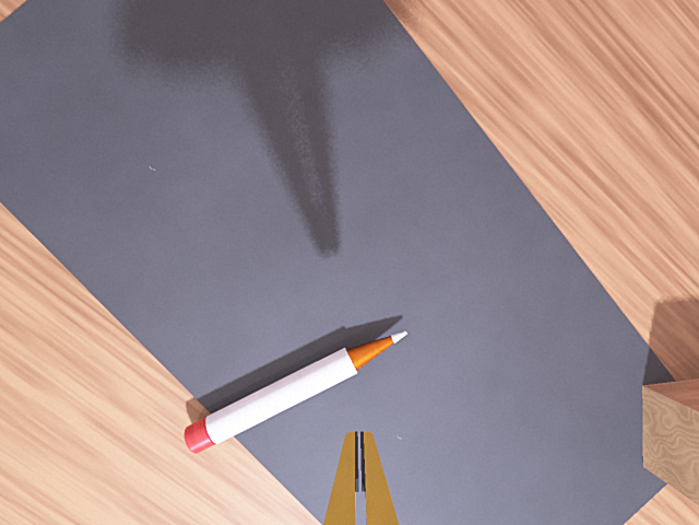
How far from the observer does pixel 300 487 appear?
240mm

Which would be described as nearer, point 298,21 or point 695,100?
point 298,21

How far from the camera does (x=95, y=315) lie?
0.726 feet

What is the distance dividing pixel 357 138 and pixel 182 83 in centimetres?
9.4

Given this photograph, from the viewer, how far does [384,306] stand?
0.24m

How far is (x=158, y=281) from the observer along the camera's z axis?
222 millimetres

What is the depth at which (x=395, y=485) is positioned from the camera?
247 millimetres

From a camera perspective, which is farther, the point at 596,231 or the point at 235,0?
the point at 596,231

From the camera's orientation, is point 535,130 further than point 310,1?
Yes

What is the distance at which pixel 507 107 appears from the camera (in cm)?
23.7

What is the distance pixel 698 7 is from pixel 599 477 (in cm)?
28.8

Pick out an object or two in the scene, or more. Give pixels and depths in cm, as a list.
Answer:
- marker (283, 394): 22.0 cm

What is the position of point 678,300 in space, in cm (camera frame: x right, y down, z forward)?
(20.4, 2.3, 25.9)

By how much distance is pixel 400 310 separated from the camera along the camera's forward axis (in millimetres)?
238

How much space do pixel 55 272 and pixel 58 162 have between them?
57mm

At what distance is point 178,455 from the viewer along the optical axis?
9.15 inches

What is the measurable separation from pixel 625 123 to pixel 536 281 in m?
0.11

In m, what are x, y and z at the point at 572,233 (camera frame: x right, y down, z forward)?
(0.132, -0.017, 0.247)
